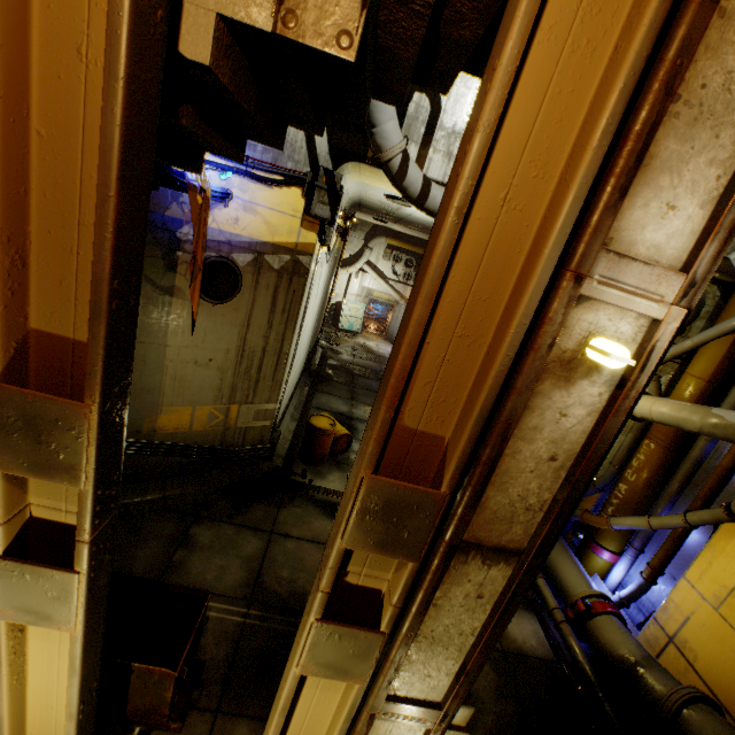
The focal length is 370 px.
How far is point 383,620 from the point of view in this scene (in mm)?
2193

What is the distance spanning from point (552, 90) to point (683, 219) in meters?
0.77

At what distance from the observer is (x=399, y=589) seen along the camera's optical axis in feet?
6.88

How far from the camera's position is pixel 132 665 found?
144 inches

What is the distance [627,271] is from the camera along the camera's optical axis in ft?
5.14

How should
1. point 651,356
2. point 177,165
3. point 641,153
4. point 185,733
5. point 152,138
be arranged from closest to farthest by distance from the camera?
point 641,153, point 152,138, point 651,356, point 177,165, point 185,733

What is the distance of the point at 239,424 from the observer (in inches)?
308

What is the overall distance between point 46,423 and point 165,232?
190 inches

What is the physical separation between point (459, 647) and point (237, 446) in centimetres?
663

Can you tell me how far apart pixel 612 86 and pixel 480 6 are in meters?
1.63

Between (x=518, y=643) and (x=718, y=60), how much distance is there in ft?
27.4

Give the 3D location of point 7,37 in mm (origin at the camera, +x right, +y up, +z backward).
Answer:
(-1270, 1164, -1296)

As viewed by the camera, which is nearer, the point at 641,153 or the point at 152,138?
the point at 641,153

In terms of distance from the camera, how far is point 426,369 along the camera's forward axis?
1.84 metres

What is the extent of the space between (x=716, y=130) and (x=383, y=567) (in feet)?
8.66

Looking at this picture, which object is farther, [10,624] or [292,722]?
[292,722]

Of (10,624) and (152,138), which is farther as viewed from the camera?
(10,624)

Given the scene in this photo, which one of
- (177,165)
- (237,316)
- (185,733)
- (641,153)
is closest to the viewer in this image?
(641,153)

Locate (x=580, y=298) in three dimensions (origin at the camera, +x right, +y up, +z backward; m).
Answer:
(0.96, 0.31, -1.65)

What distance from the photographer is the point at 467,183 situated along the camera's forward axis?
1421mm

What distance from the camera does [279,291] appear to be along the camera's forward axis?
7078 mm

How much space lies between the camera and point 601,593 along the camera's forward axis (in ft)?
24.0

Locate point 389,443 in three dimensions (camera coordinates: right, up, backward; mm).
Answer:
(121, -411, -1978)
